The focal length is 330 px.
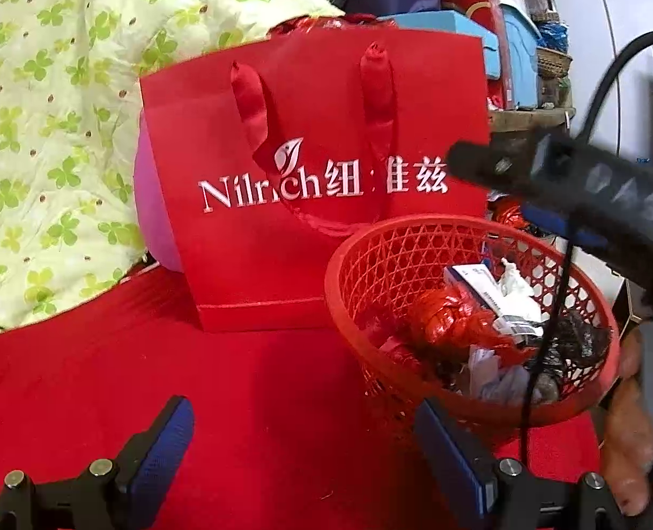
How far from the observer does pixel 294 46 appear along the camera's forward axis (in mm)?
254

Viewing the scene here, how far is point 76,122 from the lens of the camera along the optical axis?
25.85 inches

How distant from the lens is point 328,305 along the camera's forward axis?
0.209m

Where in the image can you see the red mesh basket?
(465, 320)

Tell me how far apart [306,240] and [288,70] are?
0.177 m

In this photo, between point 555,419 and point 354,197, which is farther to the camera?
point 354,197

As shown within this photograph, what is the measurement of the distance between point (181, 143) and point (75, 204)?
2.132 ft

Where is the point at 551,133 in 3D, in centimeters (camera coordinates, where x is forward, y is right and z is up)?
(7.4, 6.5, 4.1)

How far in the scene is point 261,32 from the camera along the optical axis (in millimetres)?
452

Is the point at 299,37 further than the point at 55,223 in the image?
No

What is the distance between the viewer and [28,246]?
23.74 inches

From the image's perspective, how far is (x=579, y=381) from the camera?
185 mm

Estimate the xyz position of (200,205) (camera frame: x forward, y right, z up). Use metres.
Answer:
(0.335, -0.135, 0.068)

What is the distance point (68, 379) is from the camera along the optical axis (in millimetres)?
357

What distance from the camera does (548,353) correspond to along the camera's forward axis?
0.195 metres

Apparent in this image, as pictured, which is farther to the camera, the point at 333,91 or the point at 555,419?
the point at 333,91

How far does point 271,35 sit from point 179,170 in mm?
298

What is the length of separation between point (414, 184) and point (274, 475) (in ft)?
0.995
